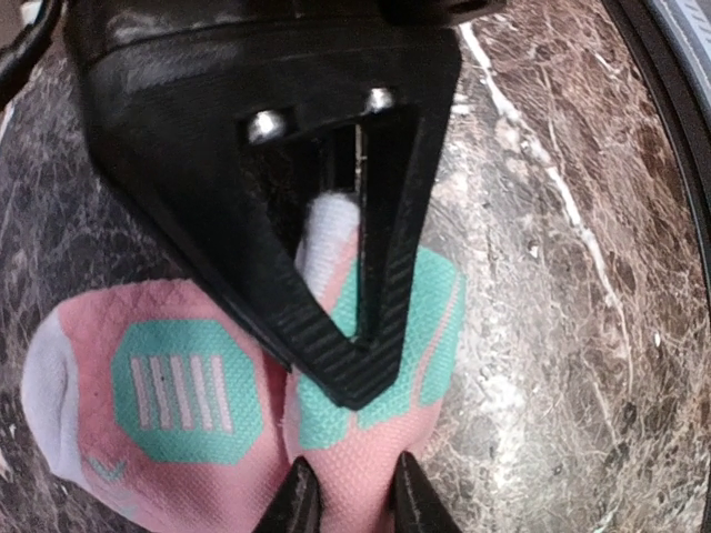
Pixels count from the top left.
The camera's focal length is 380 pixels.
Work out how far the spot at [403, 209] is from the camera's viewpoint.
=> 3.0 inches.
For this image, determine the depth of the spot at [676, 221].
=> 5.0 inches.
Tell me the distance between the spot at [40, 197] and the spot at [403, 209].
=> 5.9 inches.
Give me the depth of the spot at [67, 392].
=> 3.8 inches.
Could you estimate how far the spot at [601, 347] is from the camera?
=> 4.6 inches.
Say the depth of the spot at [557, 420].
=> 4.5 inches.
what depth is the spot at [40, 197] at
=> 4.9 inches.
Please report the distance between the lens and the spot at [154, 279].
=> 4.7 inches.
